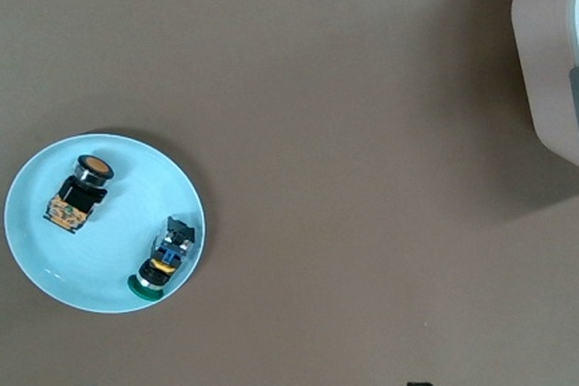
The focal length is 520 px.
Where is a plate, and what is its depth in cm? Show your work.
Pixel: (36, 249)
Opposite edges: (4, 223), (205, 223)
Size in pixels = 205 - 4 = 201 px
Real size ≈ 18.9 cm
Distance from the camera = focal length × real size / size in pixels = 520 × 18.9 / 201 = 48.9 cm
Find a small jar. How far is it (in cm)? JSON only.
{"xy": [77, 201], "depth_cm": 47.2}
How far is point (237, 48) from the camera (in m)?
0.474
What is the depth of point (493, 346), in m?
0.623
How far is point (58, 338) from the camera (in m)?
0.550
